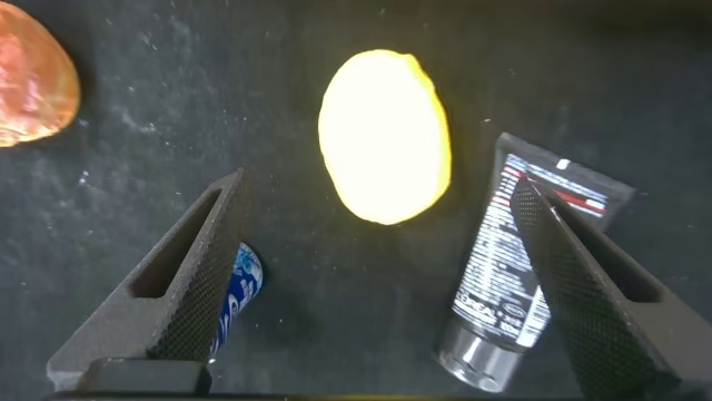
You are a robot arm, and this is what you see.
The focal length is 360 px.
Query: If you index the photo as a matrix with rows counted from the top, does the lemon sit in an earlier row than the bottle at column 239, row 290?
Result: yes
Query: Suppose the bottle at column 239, row 290 is pushed on its right side, camera view. Does it slide toward the tube?
Result: no
Query: If a flashlight at the lemon were aimed straight at the bottle at column 239, row 290, which way across the photo would its beam point, left or right?
Result: left
Query: Suppose a fan blew on the tube from the side that faces away from the centre of the picture. Which way would it get pushed, left or right?
Result: left
